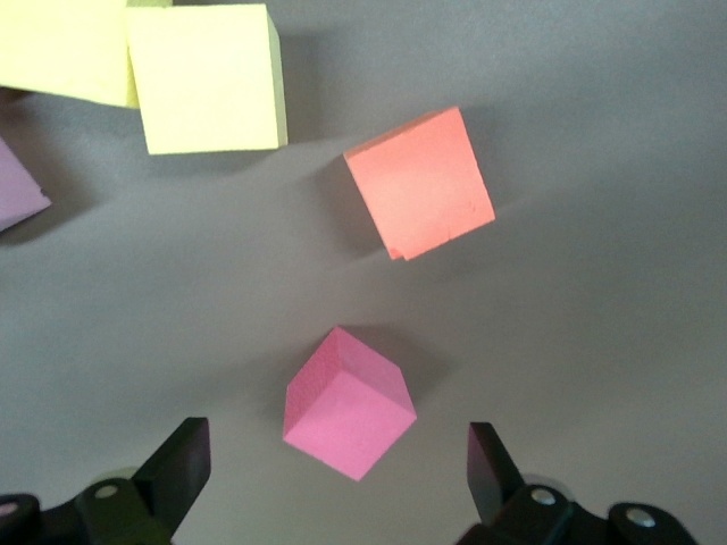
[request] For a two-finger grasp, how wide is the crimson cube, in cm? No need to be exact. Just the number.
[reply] 8
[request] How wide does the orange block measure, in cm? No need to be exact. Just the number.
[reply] 6
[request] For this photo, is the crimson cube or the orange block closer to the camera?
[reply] orange block
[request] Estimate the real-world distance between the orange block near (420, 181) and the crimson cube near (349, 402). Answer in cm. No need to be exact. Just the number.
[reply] 13
